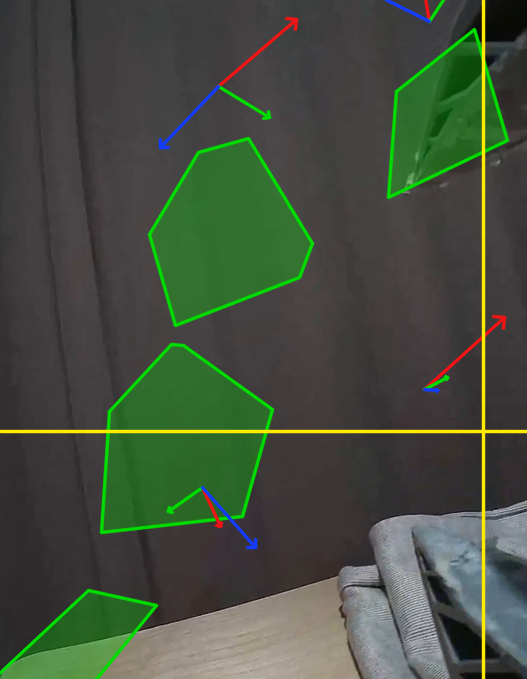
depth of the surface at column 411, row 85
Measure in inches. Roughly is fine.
40 inches
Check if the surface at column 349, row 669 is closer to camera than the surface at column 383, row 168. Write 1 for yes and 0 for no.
1
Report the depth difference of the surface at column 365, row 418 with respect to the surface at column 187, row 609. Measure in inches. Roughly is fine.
5 inches
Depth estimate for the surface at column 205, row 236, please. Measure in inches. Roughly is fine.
33 inches
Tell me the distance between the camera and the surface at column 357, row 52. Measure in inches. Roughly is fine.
39 inches
